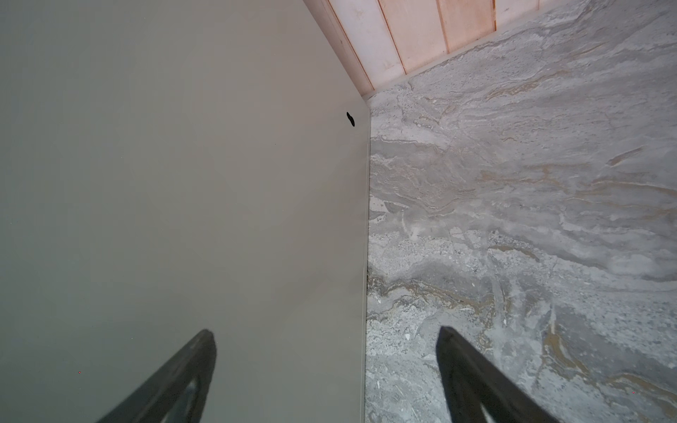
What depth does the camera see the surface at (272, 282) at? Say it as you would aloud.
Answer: eighteen centimetres
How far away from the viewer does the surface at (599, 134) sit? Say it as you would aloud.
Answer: twenty-three centimetres
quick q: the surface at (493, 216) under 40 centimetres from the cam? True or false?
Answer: true
